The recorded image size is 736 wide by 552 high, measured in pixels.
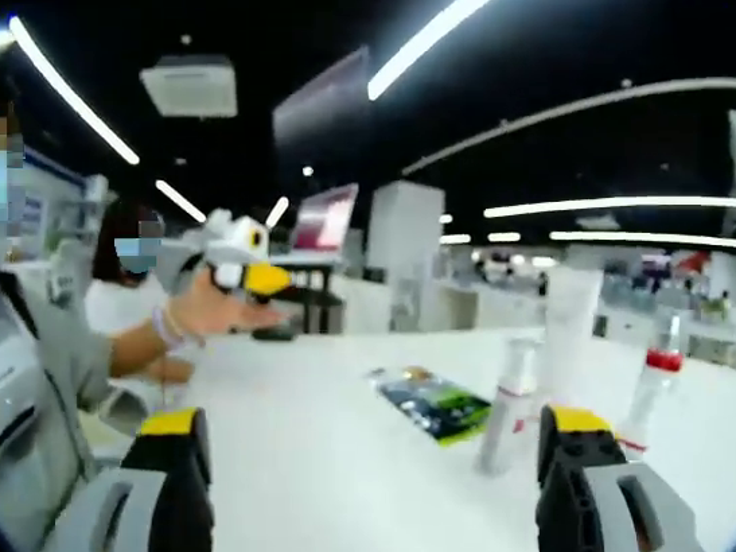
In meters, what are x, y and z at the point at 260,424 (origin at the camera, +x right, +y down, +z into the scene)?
(-0.117, 0.159, 0.263)

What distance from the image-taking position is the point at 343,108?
2.680ft

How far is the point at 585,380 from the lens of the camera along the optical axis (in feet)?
1.330

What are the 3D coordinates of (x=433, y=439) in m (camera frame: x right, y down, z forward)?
(0.070, 0.173, 0.263)

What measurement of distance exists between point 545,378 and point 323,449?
22.5 cm

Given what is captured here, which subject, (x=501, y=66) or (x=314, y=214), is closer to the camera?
(x=314, y=214)

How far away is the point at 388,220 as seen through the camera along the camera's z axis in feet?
15.973

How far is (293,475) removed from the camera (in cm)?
19.1

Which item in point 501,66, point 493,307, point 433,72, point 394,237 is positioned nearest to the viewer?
point 501,66

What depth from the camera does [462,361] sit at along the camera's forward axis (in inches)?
21.25

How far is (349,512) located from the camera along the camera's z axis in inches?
6.13

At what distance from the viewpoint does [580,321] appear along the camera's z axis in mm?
206

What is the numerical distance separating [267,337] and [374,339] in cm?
25.2

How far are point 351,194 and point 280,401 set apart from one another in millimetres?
700

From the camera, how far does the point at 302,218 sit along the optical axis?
3.607ft

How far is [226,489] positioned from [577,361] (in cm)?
32.2

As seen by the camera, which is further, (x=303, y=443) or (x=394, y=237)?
(x=394, y=237)

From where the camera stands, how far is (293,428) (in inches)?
10.50

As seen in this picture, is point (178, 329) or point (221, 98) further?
point (221, 98)

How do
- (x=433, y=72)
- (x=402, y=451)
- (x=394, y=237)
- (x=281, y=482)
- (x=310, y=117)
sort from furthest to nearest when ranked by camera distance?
1. (x=394, y=237)
2. (x=433, y=72)
3. (x=310, y=117)
4. (x=402, y=451)
5. (x=281, y=482)

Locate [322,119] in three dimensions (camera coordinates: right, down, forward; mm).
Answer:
(-164, -557, 899)

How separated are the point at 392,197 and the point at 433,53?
2920 mm

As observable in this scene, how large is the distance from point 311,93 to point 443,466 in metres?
1.140
